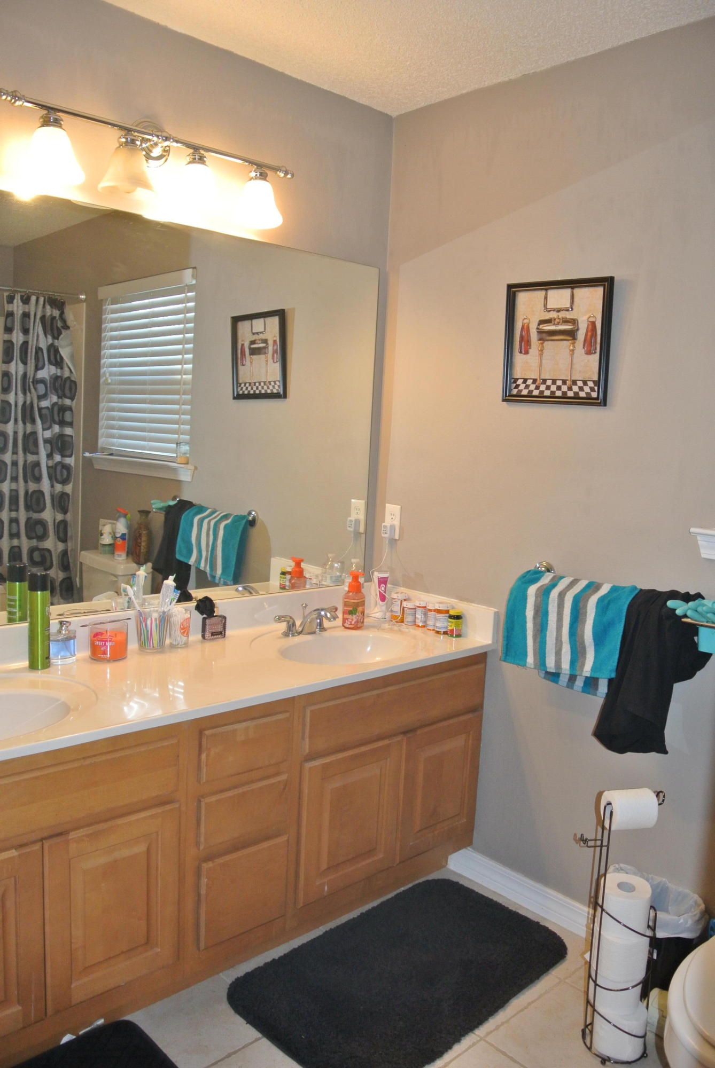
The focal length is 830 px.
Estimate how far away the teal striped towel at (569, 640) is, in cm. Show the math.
Edge pixels: (505, 609), (621, 641)
Actual size ≈ 32.9 cm
Apparent size = sqrt((621 - 505)^2 + (641 - 609)^2) = 120 px
Depth = focal length * actual size / apparent size = 830 * 32.9 / 120 = 227.6 cm
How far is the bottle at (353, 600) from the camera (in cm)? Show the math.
Edge pixels: (354, 570), (353, 630)
Actual size ≈ 19.2 cm
Apparent size = sqrt((354 - 353)^2 + (630 - 570)^2) = 60 px
Depth = focal length * actual size / apparent size = 830 * 19.2 / 60 = 265.6 cm
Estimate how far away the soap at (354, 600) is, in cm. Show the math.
Edge pixels: (354, 570), (352, 630)
Actual size ≈ 19.2 cm
Apparent size = sqrt((354 - 352)^2 + (630 - 570)^2) = 60 px
Depth = focal length * actual size / apparent size = 830 * 19.2 / 60 = 265.6 cm
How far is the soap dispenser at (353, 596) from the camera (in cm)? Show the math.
Edge pixels: (354, 570), (352, 630)
Actual size ≈ 19.1 cm
Apparent size = sqrt((354 - 352)^2 + (630 - 570)^2) = 60 px
Depth = focal length * actual size / apparent size = 830 * 19.1 / 60 = 264.2 cm
